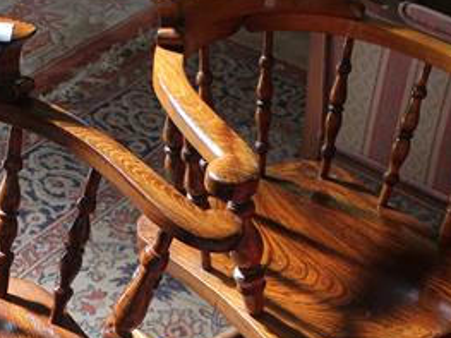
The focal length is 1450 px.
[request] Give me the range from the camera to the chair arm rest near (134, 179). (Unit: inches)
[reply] 62.1 in
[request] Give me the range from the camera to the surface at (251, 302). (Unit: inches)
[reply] 69.5 in
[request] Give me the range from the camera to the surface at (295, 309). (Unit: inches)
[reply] 71.6 in
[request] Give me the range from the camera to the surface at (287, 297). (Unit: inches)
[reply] 72.3 in
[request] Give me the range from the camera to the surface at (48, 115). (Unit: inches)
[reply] 66.5 in
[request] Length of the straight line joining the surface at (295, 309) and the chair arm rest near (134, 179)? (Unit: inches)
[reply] 13.7 in
